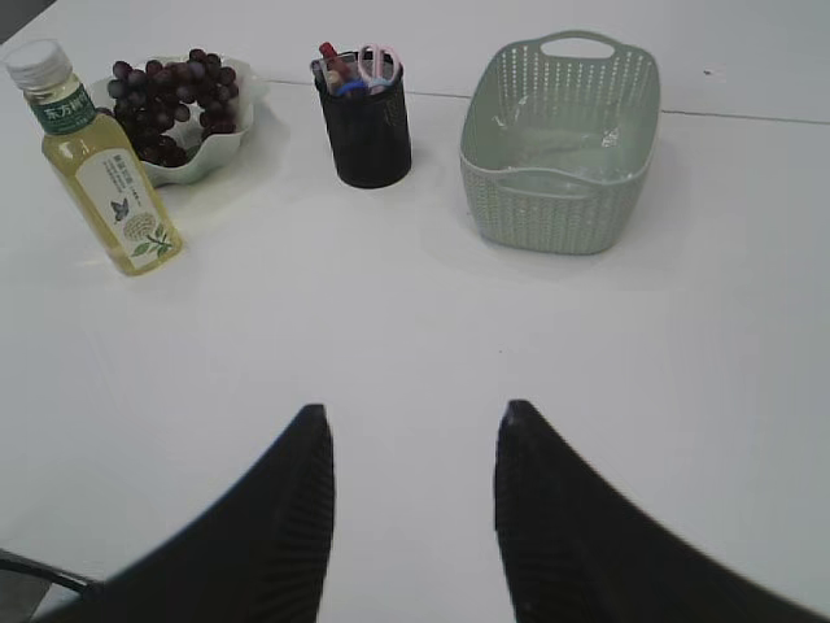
Planning a pinch grasp: is the bottle narrower than the 4.5 cm finger gap?
nope
If you measured the bottle with a tape, what would you get along its longest side (cm)? No need to be exact. Digits only.
20
Estimate the camera's range to the bottle. Answer in cm. No need to be exact. Digits only.
49
